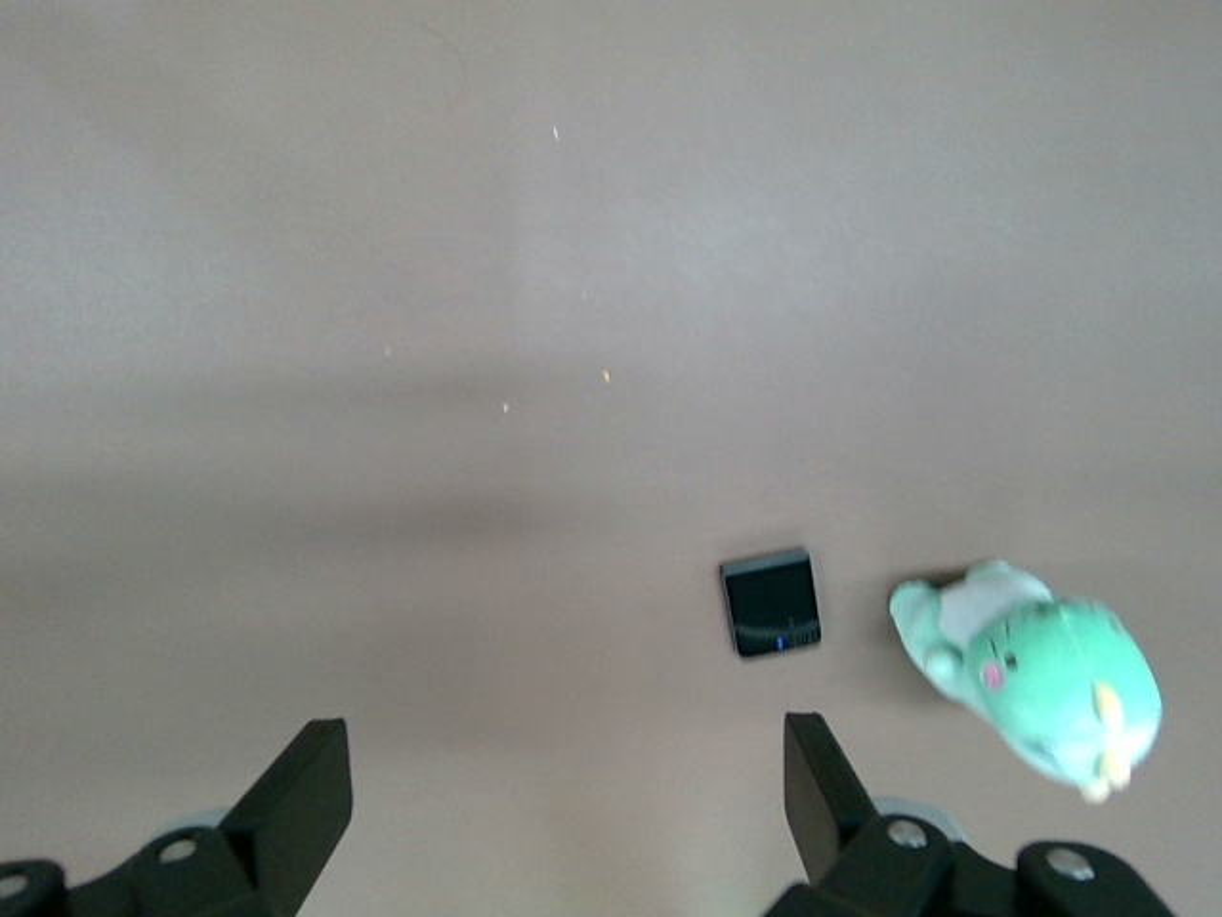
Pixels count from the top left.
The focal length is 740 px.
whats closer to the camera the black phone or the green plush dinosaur the green plush dinosaur
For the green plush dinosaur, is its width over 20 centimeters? no
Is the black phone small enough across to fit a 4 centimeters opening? no
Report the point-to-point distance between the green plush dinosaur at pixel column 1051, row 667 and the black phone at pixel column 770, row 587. 21.0 centimeters
